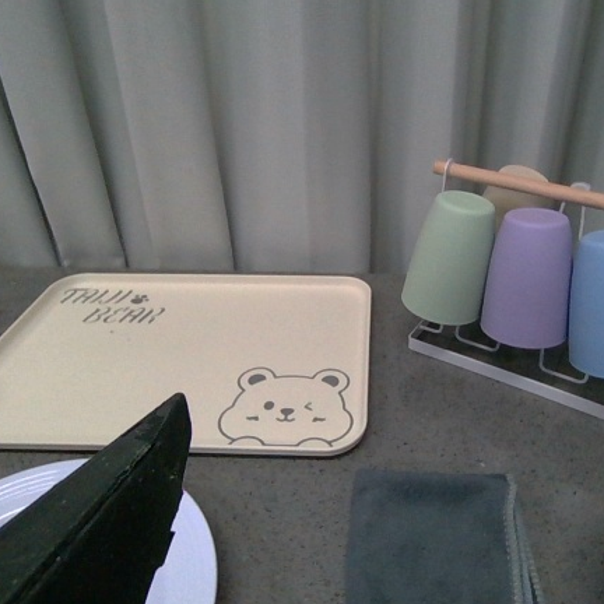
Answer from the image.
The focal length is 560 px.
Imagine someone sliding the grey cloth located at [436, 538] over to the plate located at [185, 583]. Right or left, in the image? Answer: left
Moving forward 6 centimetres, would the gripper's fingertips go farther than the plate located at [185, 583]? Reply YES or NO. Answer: NO
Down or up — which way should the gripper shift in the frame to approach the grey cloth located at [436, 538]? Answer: down
